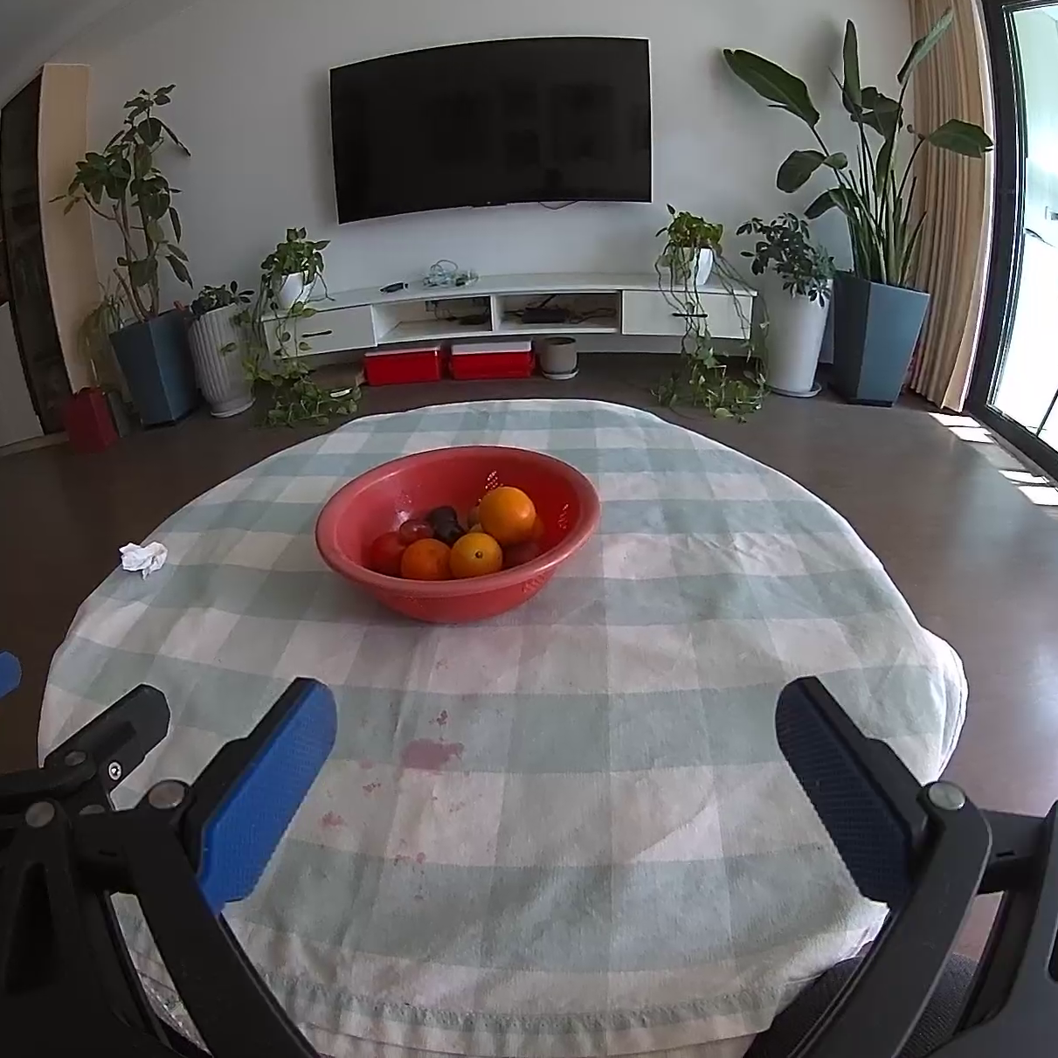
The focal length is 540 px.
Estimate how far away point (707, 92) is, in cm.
164.1
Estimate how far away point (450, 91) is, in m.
1.650
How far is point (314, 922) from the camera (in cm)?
17.6
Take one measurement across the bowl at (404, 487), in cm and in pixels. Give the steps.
Physical span ≈ 18.1 cm
Opposite edges: (323, 557), (599, 511)
Span in the image = √((599 - 323)² + (557 - 511)²) = 280 px
